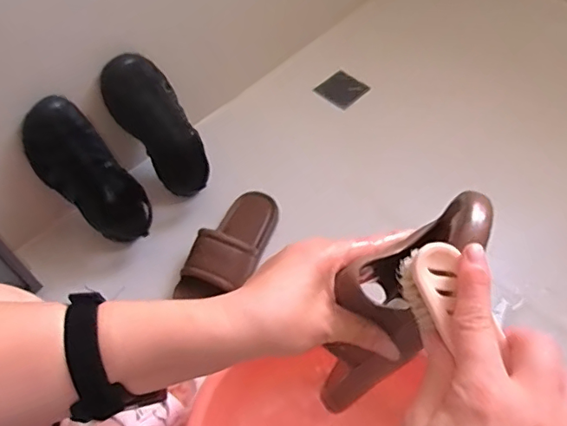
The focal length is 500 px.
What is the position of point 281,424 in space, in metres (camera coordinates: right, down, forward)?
(-0.004, 0.311, 0.750)

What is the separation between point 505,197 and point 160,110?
2.426 ft

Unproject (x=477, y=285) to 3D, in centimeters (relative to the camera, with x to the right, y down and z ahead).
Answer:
(10.6, 4.0, 29.0)

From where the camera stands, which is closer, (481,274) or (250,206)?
(481,274)

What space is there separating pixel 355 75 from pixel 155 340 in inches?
40.61

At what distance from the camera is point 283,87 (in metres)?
1.202

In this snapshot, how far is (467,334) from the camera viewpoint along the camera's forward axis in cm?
27.6

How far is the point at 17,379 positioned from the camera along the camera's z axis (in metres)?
0.288

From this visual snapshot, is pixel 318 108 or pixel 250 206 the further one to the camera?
pixel 318 108

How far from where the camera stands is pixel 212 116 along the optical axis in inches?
45.48

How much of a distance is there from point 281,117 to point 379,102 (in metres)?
0.232

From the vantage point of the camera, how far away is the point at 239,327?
317 millimetres

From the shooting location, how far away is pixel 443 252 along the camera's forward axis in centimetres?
30.7

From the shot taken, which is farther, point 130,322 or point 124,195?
point 124,195

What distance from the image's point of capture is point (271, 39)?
175.7cm

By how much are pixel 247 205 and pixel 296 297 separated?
64.0 cm

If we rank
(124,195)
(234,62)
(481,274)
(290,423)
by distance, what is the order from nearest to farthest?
(481,274)
(290,423)
(124,195)
(234,62)

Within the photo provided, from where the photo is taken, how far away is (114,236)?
0.941 metres

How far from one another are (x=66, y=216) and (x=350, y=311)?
2.662 ft

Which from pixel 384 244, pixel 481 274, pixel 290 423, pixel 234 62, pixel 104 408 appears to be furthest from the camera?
pixel 234 62

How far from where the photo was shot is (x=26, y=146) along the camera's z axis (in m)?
0.812

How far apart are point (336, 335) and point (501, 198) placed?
86.9 centimetres

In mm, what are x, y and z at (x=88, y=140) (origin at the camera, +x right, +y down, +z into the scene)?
(-335, -124, 841)
